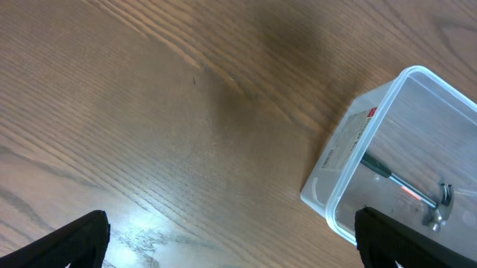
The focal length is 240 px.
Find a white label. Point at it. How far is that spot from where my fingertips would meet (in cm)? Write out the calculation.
Where the fingertips would meet: at (238, 220), depth ~ 9.5 cm
White label: at (340, 152), depth ~ 26.3 cm
Ahead = object depth - fingertip depth = 26.3 - 9.5 = 16.8 cm
Right of the fingertips ~ 10.9 cm
Down from the fingertips ~ -1.4 cm
Total distance = sqrt(ahead**2 + right**2 + down**2) = sqrt(16.8**2 + 10.9**2 + (-1.4)**2) = 20.1 cm
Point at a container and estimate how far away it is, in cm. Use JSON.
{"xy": [408, 123], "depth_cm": 34.5}
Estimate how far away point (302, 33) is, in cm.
33.1
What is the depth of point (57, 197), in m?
0.273
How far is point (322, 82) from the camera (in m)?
0.330
